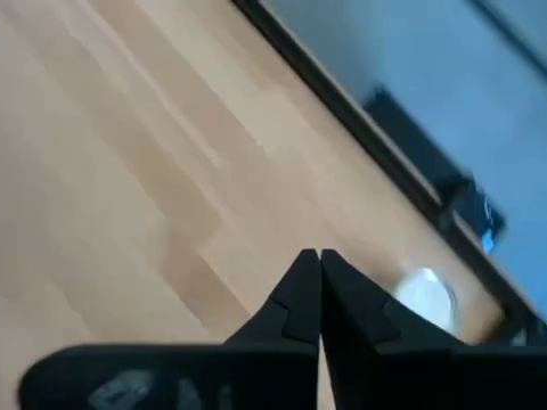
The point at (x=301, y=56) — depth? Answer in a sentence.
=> That's 46.6 centimeters.
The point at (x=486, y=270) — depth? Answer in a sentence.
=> That's 44.7 centimeters.
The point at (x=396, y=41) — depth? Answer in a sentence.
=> That's 144.7 centimeters.
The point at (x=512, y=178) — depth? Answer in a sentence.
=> That's 140.4 centimeters.
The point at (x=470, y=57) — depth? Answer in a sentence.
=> That's 147.2 centimeters.
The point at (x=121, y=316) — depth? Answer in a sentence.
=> That's 41.3 centimeters.
